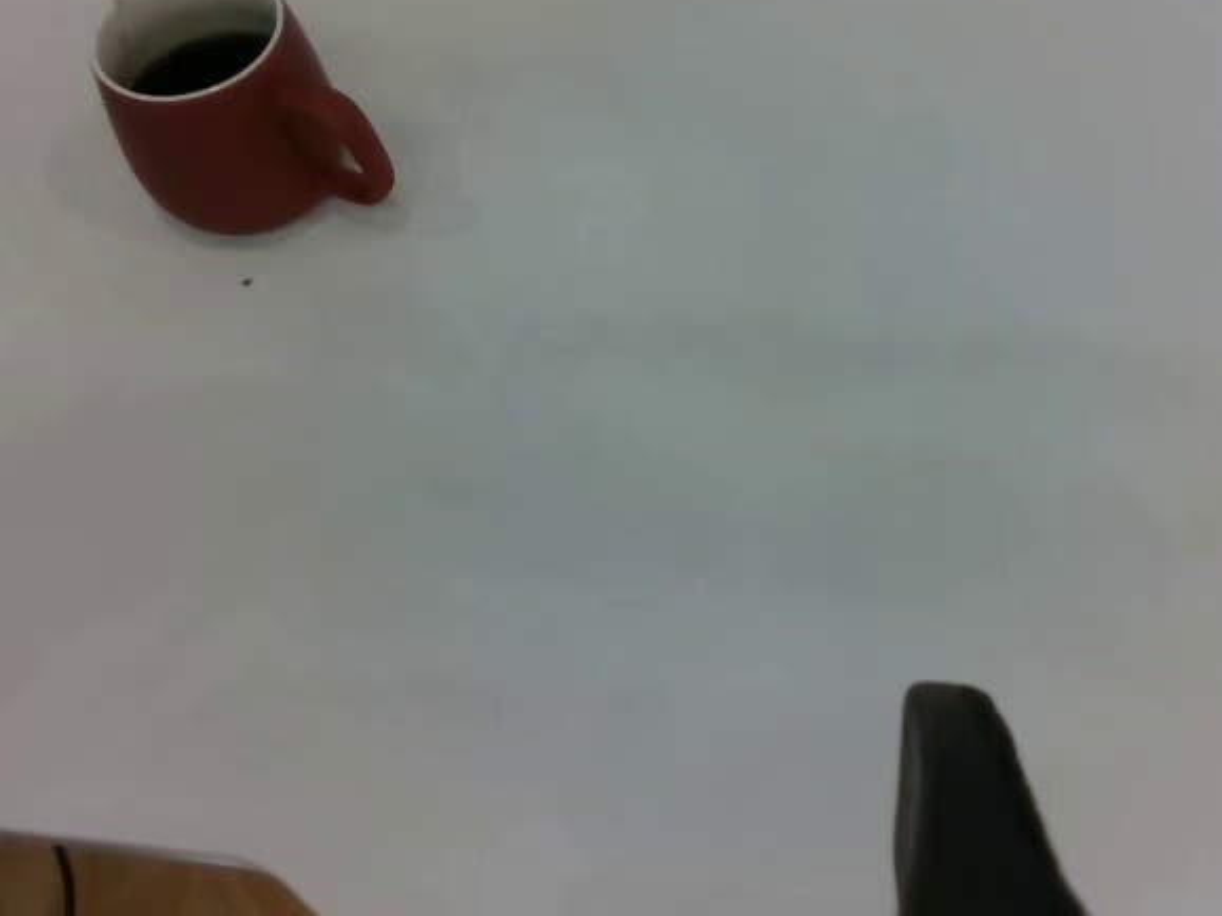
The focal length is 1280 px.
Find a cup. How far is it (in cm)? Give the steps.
Location: (209, 144)
Edges: (127, 161), (321, 63)
Size in the image = sqrt((321 - 127)^2 + (161 - 63)^2) = 217 px
True size ≈ 8.2 cm
Depth = focal length * true size / size in the image = 1280 * 8.2 / 217 = 48.4 cm
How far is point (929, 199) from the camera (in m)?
0.53
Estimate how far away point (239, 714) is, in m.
0.43
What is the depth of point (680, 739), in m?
0.42
